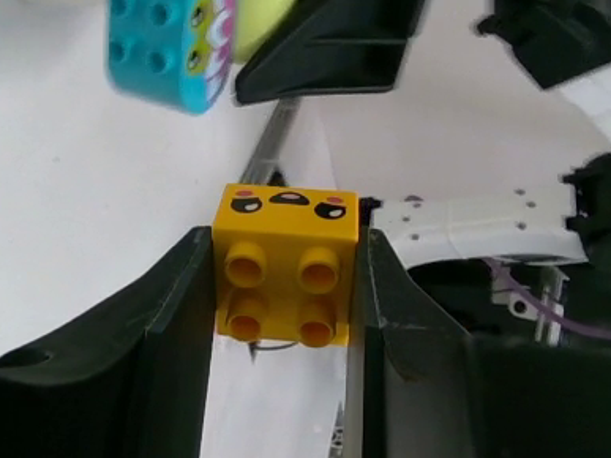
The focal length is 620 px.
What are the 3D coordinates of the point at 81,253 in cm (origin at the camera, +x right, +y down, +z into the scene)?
(-15.2, 1.6, 42.0)

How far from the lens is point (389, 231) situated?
62.6 centimetres

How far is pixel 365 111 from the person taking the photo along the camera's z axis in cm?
89.5

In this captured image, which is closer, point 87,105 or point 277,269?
point 277,269

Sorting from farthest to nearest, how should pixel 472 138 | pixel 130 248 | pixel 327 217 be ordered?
pixel 472 138 → pixel 130 248 → pixel 327 217

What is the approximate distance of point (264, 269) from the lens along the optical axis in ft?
0.44

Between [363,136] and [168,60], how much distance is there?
0.74 meters

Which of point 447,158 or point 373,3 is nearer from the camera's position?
point 373,3

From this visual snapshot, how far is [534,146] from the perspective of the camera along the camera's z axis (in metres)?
0.87

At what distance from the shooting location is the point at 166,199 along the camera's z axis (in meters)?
0.53

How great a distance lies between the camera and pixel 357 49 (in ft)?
0.87

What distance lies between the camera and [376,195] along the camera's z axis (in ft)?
3.31

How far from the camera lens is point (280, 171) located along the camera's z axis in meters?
0.76

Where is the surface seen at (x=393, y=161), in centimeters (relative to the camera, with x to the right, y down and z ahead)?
(13.6, -10.4, 95.3)

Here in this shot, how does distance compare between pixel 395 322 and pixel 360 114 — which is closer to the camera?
pixel 395 322

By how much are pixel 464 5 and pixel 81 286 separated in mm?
572

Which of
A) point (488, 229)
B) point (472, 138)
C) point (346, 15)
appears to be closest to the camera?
point (346, 15)

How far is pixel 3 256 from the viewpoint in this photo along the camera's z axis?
352 millimetres

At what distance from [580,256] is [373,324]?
51.1 cm

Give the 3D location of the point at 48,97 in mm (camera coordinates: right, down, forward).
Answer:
(-162, -83, 381)

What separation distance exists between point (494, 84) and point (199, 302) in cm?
79.2

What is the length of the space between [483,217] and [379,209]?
0.361 ft

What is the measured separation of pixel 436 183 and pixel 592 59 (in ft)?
2.03
